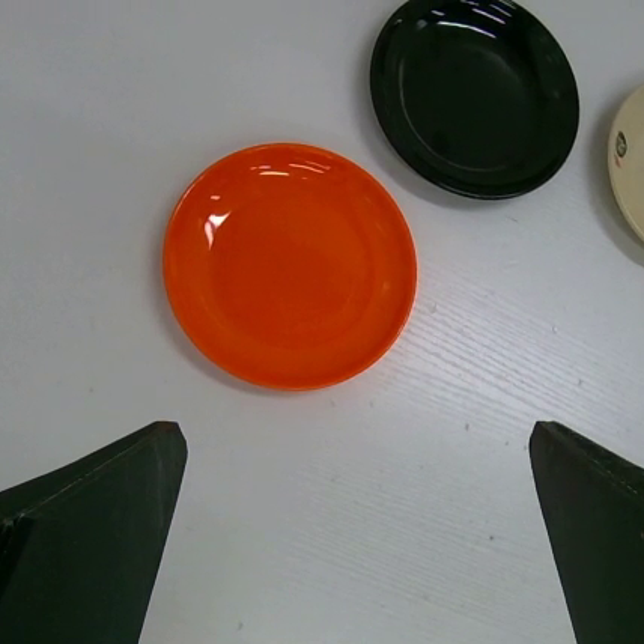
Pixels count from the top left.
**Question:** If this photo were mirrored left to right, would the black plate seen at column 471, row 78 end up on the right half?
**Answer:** No

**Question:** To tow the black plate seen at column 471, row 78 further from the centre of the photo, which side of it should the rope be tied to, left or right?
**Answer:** Right

